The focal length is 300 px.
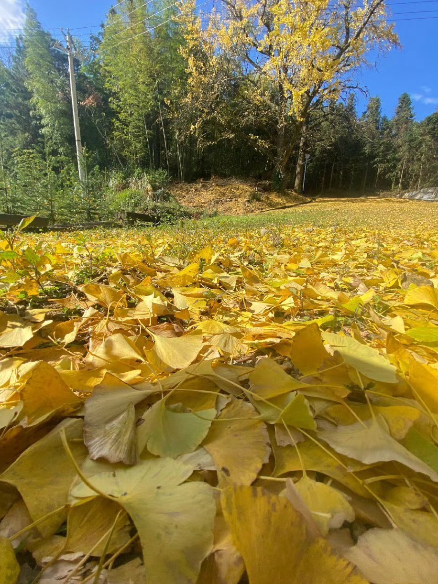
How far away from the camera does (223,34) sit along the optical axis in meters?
9.09

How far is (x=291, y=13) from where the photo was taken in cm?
794

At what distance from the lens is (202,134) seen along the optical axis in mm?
11448

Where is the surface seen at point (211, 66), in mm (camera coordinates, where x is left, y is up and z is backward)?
(258, 7333, -9637)

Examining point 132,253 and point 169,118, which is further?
point 169,118

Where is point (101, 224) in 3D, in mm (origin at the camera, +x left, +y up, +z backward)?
(1431, 820, -3636)

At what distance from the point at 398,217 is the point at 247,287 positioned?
516 centimetres

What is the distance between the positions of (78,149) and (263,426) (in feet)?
25.6

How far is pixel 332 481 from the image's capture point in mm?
247

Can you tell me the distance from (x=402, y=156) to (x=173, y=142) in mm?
14275

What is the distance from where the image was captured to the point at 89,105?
12896mm

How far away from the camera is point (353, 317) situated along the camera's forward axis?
0.62 metres

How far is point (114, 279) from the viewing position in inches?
29.7

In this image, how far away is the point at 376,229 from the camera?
2836 millimetres

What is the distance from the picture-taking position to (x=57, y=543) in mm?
211

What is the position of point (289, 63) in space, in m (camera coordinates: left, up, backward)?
(-2.05, 6.72, -8.73)

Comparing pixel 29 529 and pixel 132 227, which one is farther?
pixel 132 227

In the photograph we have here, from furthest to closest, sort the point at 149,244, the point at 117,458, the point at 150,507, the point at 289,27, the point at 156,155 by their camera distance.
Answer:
the point at 156,155
the point at 289,27
the point at 149,244
the point at 117,458
the point at 150,507

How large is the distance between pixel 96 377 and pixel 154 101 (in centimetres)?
1323

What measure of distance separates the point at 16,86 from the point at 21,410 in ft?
64.2

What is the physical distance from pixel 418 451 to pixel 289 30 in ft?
36.4

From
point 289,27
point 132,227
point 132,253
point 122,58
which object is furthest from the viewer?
point 122,58

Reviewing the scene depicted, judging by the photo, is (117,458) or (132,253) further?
(132,253)
